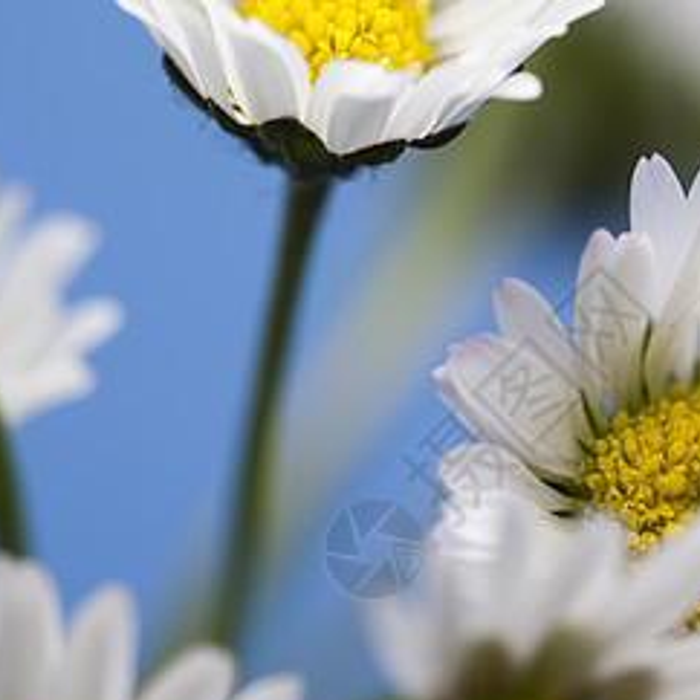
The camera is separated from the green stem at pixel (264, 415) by 10.0 cm.
